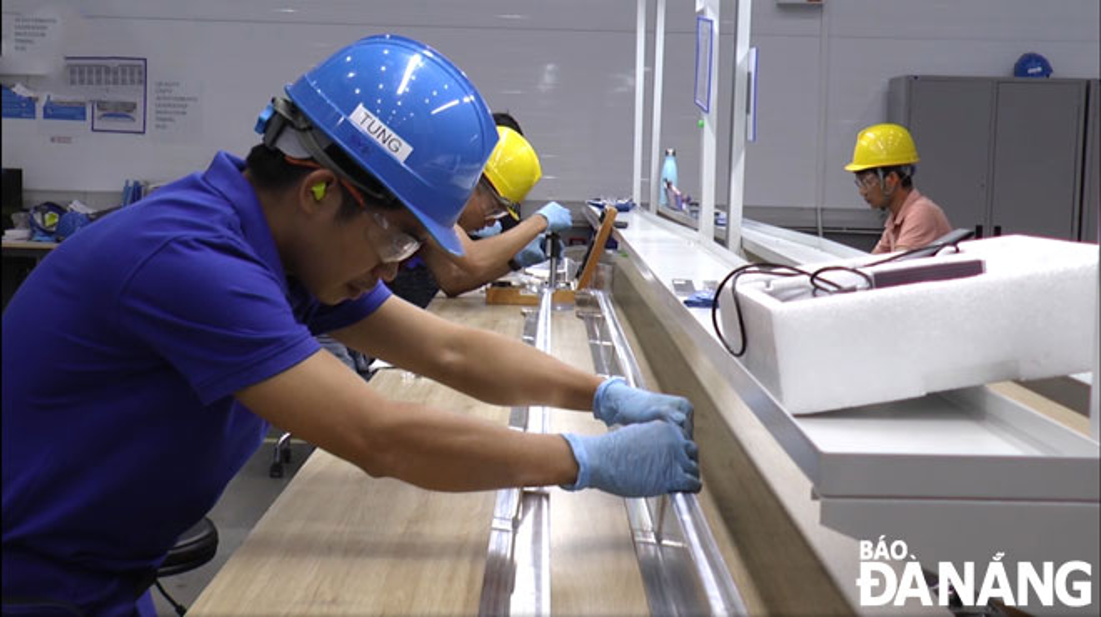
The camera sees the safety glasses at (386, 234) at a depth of 7 ft.
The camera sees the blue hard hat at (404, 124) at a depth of 7 ft.
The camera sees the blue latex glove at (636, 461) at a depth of 7 ft.
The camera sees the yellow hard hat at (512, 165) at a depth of 13 ft.
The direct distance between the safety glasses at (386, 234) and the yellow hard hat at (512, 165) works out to 6 ft.
